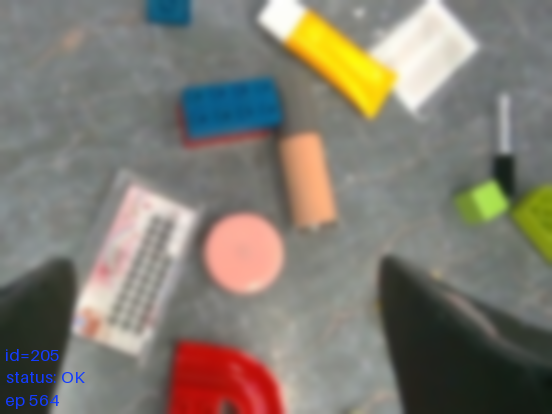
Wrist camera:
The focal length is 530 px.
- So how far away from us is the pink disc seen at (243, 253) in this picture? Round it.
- It's roughly 36 cm from the lens.
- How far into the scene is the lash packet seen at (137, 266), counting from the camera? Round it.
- About 35 cm from the camera.
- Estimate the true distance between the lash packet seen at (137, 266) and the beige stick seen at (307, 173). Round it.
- I'd say 13 cm.
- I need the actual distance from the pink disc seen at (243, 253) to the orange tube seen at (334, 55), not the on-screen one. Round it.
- I get 17 cm.
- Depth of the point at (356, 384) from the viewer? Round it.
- Somewhere near 39 cm.
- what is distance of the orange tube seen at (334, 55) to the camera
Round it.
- The depth is 40 cm.
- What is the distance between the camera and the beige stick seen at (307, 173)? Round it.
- 37 cm.
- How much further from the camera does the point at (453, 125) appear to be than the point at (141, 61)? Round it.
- 7 cm behind.
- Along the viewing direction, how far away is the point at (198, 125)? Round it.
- Somewhere near 34 cm.
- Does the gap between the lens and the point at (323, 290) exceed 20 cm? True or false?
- true
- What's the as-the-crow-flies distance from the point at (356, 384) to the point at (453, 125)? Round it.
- Roughly 22 cm in a straight line.
